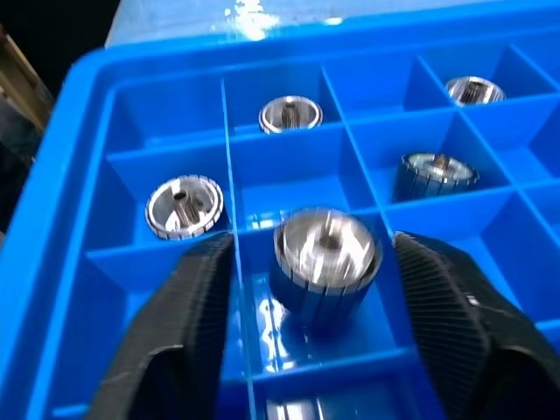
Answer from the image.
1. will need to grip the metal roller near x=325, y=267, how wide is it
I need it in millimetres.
37 mm
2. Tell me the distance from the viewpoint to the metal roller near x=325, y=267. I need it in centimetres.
11.0 cm
